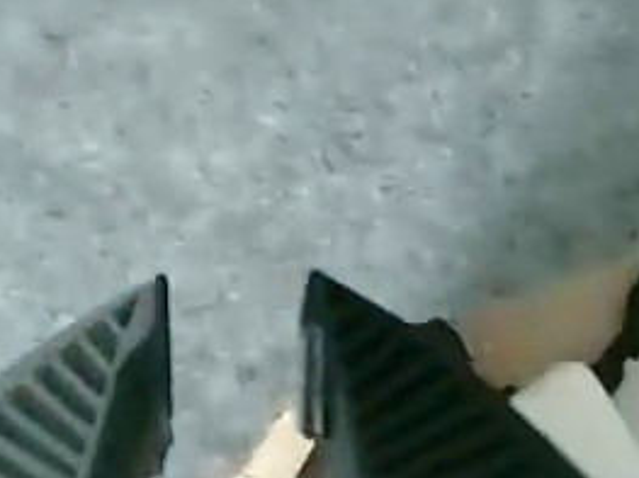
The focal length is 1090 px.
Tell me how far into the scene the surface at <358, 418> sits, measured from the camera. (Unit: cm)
~11cm.

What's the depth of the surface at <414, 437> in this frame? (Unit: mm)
~103mm.

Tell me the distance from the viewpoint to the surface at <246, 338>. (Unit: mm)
~194mm.

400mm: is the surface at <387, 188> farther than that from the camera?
No.

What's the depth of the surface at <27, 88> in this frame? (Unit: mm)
~158mm.

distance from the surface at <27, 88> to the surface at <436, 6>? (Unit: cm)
~6cm.

